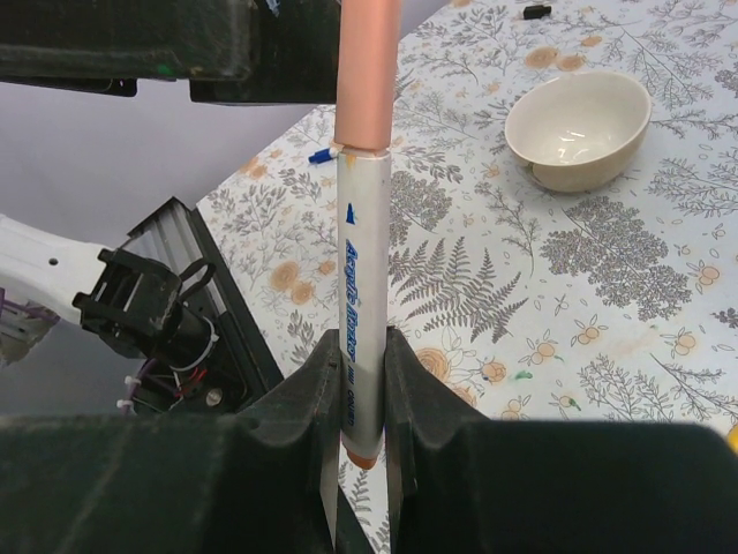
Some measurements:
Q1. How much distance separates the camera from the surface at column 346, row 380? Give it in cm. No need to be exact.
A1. The surface at column 346, row 380 lies at roughly 12 cm from the camera.

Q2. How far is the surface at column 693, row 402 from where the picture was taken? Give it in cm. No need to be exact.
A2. The estimated depth of the surface at column 693, row 402 from the camera is 30 cm.

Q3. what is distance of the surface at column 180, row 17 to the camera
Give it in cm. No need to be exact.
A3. The estimated depth of the surface at column 180, row 17 from the camera is 8 cm.

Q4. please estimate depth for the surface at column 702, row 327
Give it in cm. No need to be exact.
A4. The range from the camera to the surface at column 702, row 327 is 32 cm.

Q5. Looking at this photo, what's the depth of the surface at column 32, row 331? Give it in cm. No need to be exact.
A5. In camera coordinates, the surface at column 32, row 331 has a depth of 69 cm.

